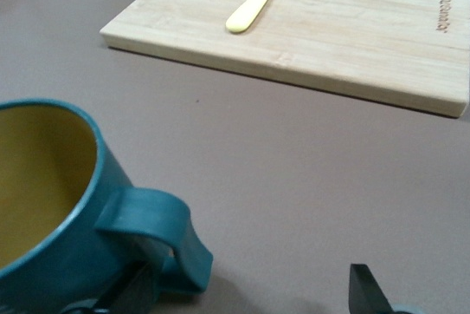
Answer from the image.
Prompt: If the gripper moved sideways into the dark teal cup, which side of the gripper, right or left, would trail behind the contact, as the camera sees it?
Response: Right.

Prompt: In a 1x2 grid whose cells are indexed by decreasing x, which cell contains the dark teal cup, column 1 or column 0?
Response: Column 1.

